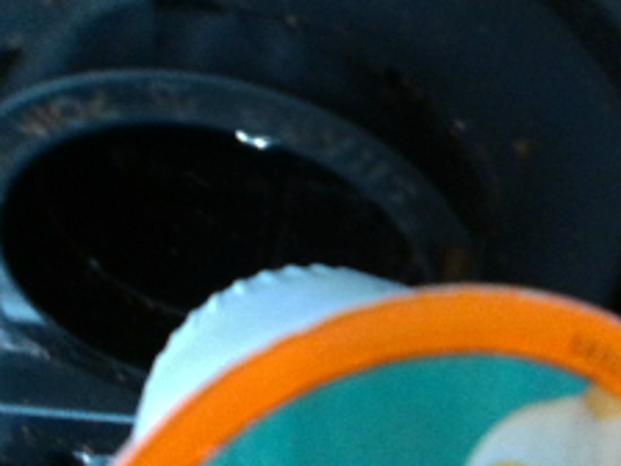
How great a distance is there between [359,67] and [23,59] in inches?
1.27

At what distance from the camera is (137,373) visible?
112 millimetres

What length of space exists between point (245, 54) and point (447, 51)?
0.018 meters

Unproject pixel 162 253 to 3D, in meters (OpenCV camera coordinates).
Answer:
(-0.020, 0.003, 0.118)

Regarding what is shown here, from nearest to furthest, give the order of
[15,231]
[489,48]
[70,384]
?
[489,48], [15,231], [70,384]

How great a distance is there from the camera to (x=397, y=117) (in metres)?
0.079

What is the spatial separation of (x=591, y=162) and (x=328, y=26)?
1.18 inches

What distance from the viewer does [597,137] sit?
0.267ft

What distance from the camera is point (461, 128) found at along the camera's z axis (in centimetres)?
8.4

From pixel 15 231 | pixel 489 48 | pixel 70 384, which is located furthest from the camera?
pixel 70 384

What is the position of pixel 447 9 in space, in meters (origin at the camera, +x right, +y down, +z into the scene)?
(0.012, -0.020, 0.073)

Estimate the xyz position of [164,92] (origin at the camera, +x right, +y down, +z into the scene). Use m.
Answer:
(-0.013, -0.012, 0.075)

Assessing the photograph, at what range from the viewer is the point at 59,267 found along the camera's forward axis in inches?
4.23

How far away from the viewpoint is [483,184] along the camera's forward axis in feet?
0.293

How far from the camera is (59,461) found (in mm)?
136

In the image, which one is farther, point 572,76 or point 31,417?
point 31,417

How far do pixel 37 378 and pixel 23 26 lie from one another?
60mm

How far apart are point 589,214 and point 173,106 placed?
0.149ft

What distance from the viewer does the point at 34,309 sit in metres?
0.104

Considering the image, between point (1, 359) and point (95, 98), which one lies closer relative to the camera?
point (95, 98)

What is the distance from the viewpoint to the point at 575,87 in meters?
0.077

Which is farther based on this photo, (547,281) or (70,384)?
(70,384)

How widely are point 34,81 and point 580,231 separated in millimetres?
58
